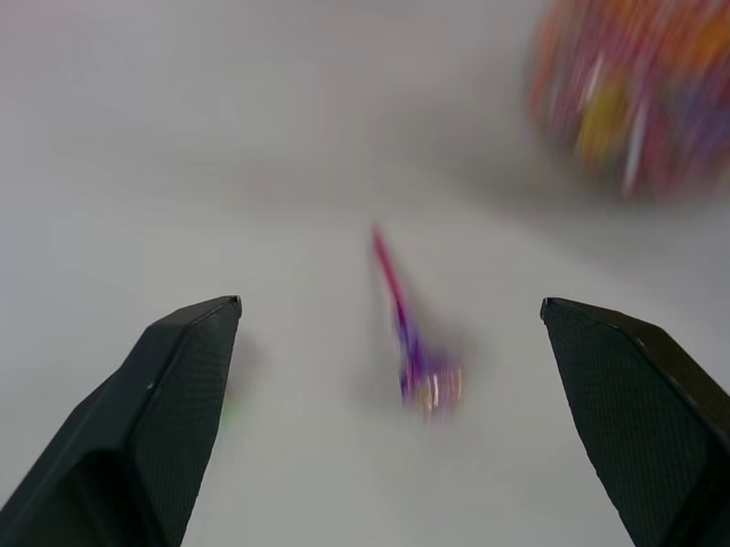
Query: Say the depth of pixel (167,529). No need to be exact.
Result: about 7 centimetres
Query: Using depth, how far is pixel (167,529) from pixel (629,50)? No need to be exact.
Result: about 22 centimetres
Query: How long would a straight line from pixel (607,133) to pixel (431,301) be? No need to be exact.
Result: about 12 centimetres
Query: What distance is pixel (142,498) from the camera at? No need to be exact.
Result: about 6 centimetres
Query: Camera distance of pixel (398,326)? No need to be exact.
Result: about 20 centimetres
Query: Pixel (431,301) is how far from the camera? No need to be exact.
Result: about 20 centimetres
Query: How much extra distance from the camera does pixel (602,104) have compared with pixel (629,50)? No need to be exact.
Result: about 3 centimetres
